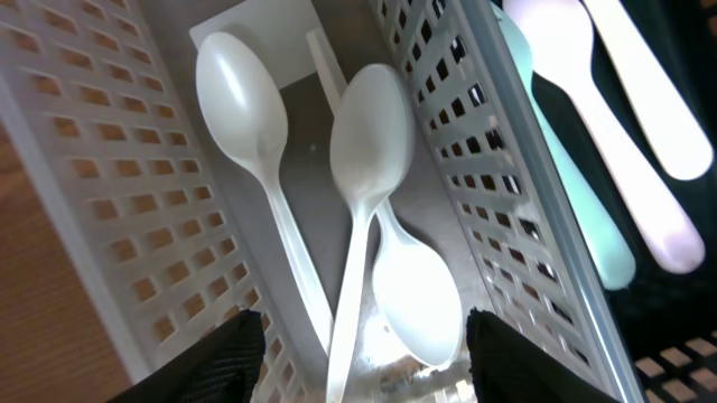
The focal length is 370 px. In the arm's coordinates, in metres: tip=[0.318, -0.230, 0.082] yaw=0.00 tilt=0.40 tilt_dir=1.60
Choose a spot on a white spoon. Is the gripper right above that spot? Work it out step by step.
White spoon: at (551, 20)
Going straight down, the gripper lands at: (361, 262)
Error right in the picture ≈ 0.084 m
Error up in the picture ≈ 0.112 m
Picture right, in the arm's axes = (cos(yaw), sin(yaw)) = (cos(0.00), sin(0.00)) = (1.000, 0.000)
Picture up, in the arm's axes = (-sin(yaw), cos(yaw)) = (0.000, 1.000)
Move = error right × picture right + error up × picture up = 0.084 × (1.000, 0.000) + 0.112 × (0.000, 1.000) = (0.084, 0.112) m
Goal = tip + move = (0.318, -0.230) + (0.084, 0.112) = (0.402, -0.118) m
Length of the move = √(0.084² + 0.112²) = 0.140 m
Lined up (within 0.02 m)? 0.140 ≥ 0.02, so no
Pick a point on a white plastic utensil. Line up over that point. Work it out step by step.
White plastic utensil: at (676, 136)
Going straight down, the gripper lands at: (361, 262)
Error right in the picture ≈ 0.147 m
Error up in the picture ≈ 0.062 m
Picture right, in the arm's axes = (cos(yaw), sin(yaw)) = (cos(0.00), sin(0.00)) = (1.000, 0.000)
Picture up, in the arm's axes = (-sin(yaw), cos(yaw)) = (0.000, 1.000)
Move = error right × picture right + error up × picture up = 0.147 × (1.000, 0.000) + 0.062 × (0.000, 1.000) = (0.147, 0.062) m
Goal = tip + move = (0.318, -0.230) + (0.147, 0.062) = (0.465, -0.168) m
Length of the move = √(0.147² + 0.062²) = 0.160 m
Lined up already (within 0.02 m)? 0.160 ≥ 0.02, so no
